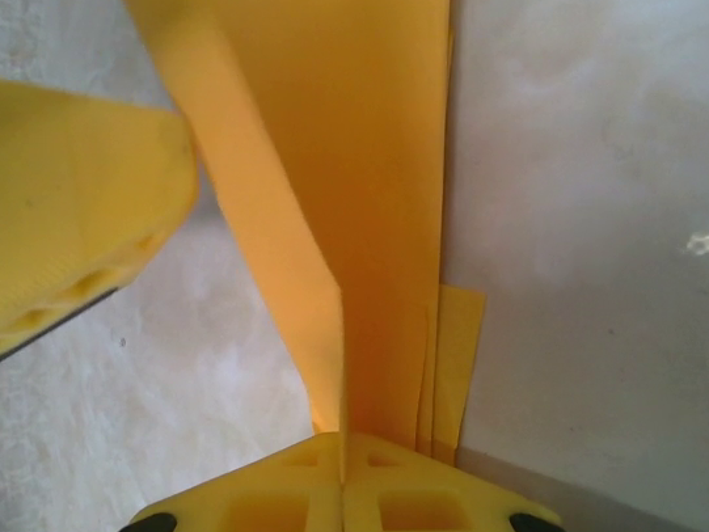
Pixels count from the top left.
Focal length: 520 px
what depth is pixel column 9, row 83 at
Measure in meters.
Estimated at 0.072 meters.

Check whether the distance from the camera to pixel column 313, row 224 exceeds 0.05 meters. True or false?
True

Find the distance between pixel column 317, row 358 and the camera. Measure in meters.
It's 0.103 meters away.

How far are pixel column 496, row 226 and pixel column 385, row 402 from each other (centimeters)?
Around 3.6 centimeters.

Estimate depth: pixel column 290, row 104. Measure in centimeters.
Around 9.9 centimeters.

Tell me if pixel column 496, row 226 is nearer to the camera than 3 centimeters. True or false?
False

